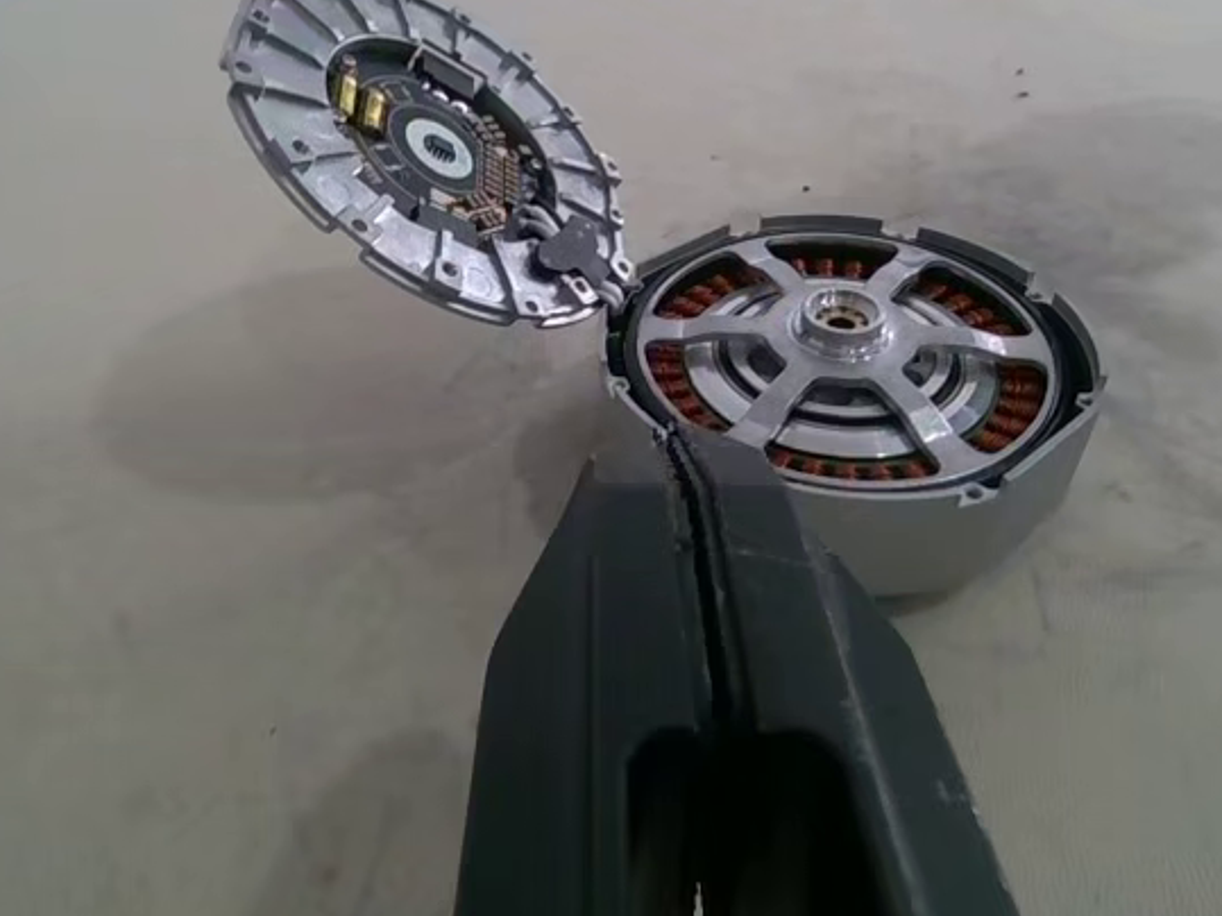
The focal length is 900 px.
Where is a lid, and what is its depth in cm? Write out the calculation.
Location: (416, 137)
Edge pixels: (235, 20), (631, 280)
Size in pixels = sqrt((631 - 235)^2 + (280 - 20)^2) = 474 px
True size: about 8.7 cm
Depth = focal length * true size / size in pixels = 900 * 8.7 / 474 = 16.5 cm
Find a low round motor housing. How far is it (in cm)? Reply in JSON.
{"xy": [914, 386], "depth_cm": 15.8}
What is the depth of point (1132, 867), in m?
0.12
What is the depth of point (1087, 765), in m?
0.13
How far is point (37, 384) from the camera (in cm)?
22.7
